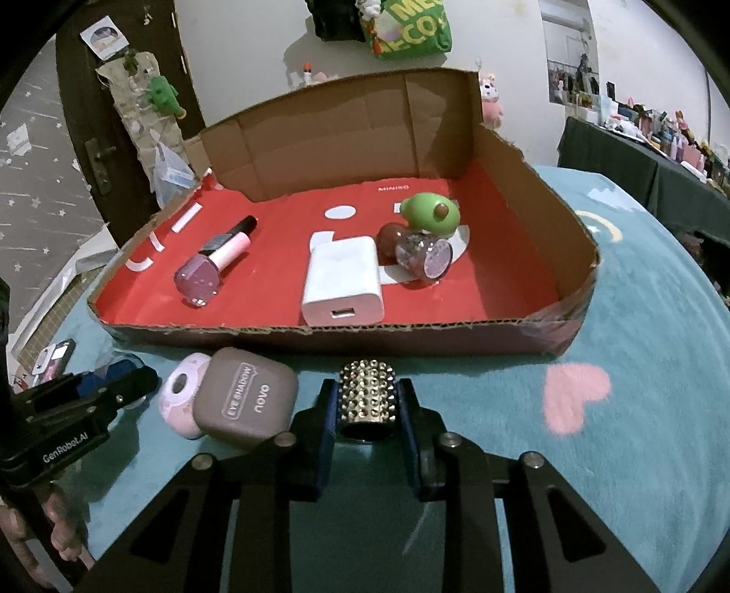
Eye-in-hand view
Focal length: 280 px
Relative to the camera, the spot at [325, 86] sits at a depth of 23cm.
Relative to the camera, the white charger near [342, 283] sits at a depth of 16cm.
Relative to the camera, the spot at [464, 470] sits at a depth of 6cm.
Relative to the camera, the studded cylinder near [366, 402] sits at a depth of 10cm.
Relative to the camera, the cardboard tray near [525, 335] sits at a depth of 11cm.
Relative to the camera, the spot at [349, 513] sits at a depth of 10cm.
